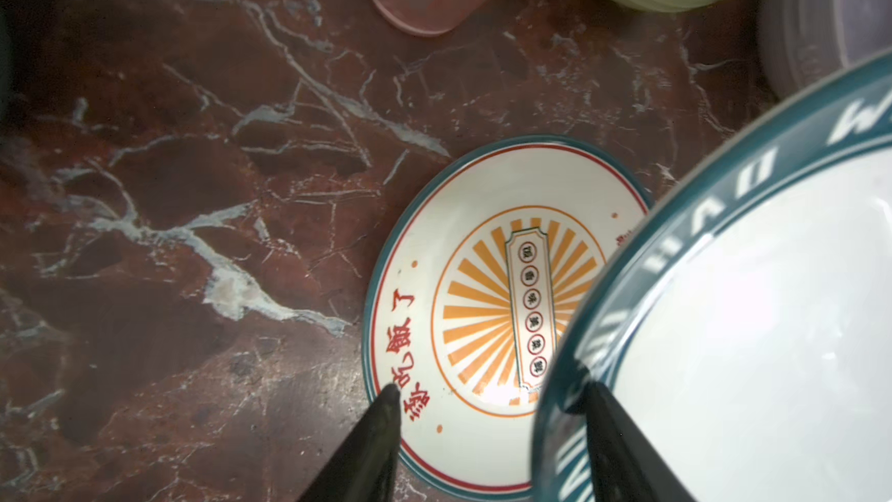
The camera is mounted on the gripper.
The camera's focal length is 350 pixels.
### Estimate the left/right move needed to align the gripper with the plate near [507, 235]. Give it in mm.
12 right

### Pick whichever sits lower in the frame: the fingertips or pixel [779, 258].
the fingertips

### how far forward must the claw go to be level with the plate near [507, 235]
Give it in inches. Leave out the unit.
4.7

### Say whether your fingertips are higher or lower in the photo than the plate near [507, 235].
lower

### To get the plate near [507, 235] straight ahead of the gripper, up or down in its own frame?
down

